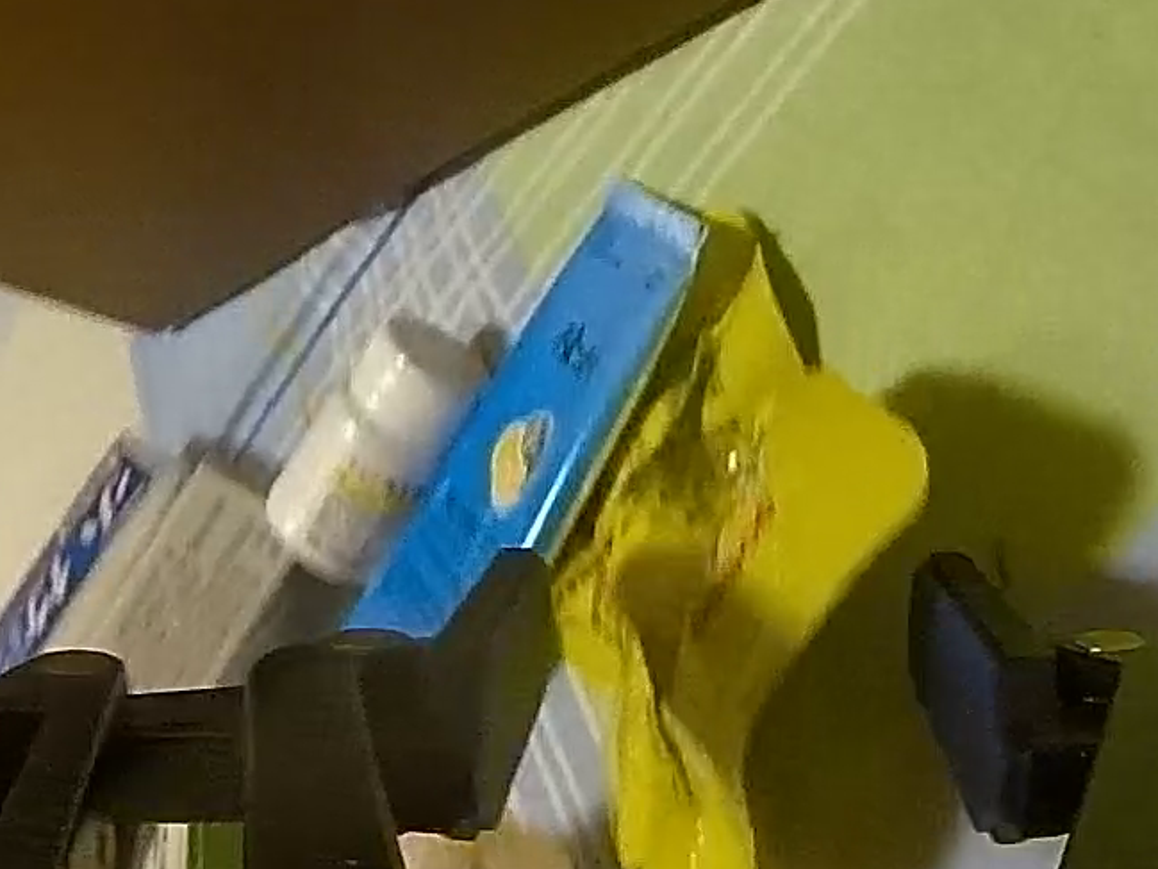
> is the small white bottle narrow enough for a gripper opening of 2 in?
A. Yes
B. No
A
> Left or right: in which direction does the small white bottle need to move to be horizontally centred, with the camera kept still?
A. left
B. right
B
